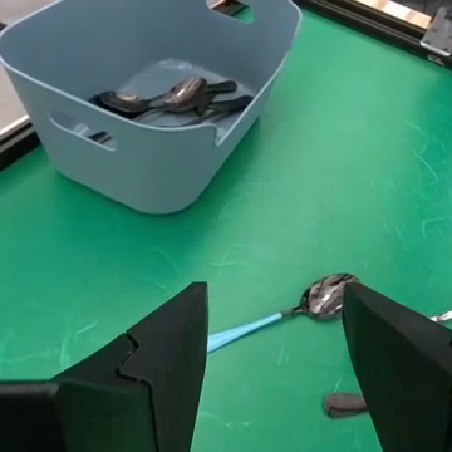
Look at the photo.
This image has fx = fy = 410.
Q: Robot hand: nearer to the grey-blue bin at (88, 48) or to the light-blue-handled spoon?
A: light-blue-handled spoon
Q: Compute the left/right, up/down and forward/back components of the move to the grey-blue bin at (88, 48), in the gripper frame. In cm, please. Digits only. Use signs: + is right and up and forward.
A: -16, 9, 34
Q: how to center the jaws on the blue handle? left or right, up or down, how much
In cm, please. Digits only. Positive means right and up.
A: -2, -13
